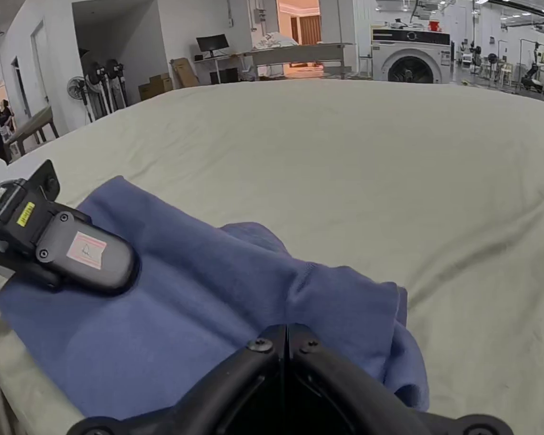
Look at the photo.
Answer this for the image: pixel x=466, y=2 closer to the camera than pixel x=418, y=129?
No.

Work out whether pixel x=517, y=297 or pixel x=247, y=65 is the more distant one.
Pixel x=247, y=65.

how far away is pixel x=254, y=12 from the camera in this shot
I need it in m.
Approx. 5.456 m.

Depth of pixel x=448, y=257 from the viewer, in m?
Approx. 0.154 m.

